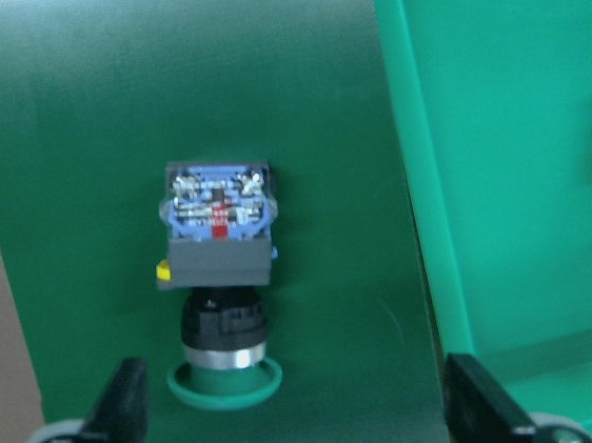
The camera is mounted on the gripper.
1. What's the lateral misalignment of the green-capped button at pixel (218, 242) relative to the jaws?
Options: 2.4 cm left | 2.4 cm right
2.4 cm left
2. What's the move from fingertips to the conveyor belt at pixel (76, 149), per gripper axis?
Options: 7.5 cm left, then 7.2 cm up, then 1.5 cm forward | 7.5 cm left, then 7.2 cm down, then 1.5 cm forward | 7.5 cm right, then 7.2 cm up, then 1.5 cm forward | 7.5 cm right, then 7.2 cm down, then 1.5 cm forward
7.5 cm left, then 7.2 cm up, then 1.5 cm forward
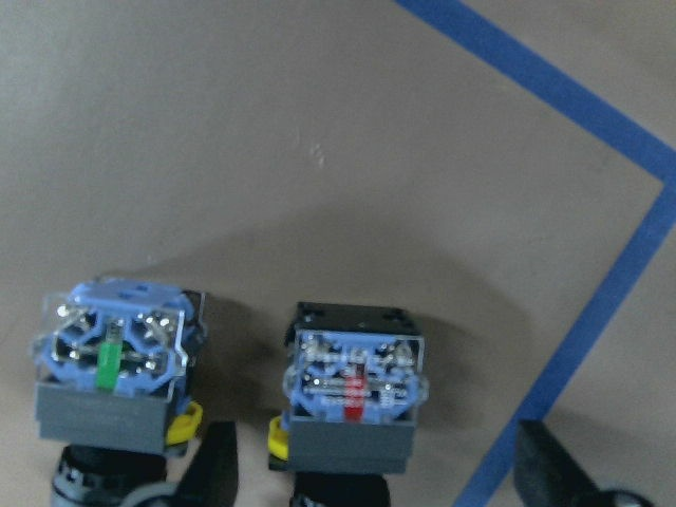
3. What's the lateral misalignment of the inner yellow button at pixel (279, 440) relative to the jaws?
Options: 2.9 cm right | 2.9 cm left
2.9 cm left
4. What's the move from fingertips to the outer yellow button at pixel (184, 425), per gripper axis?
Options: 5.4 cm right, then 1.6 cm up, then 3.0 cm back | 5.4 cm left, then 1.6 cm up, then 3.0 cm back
5.4 cm left, then 1.6 cm up, then 3.0 cm back
